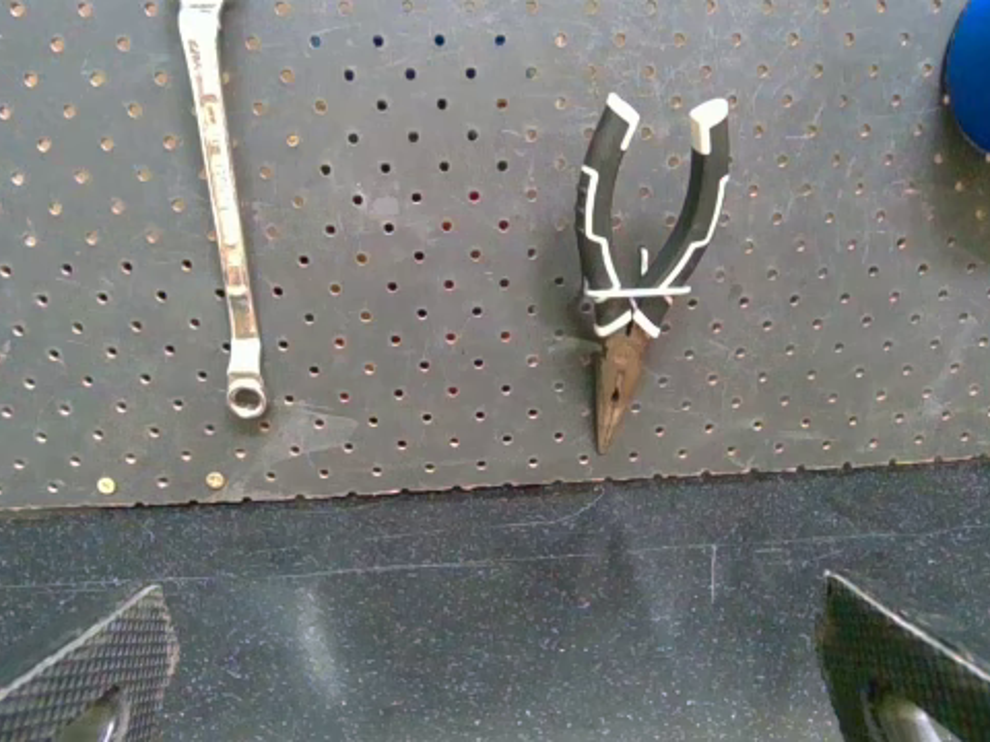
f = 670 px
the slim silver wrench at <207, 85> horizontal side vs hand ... Left
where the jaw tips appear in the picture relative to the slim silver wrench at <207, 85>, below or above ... Below
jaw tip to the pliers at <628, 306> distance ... 208 mm
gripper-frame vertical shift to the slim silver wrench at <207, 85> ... Up 58 mm
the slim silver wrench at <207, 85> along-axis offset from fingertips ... 212 mm
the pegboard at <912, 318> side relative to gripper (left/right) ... Right
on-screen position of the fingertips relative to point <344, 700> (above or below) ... Above
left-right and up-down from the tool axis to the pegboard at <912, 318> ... Right 200 mm, down 49 mm
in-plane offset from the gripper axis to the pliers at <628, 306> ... Right 50 mm, down 27 mm
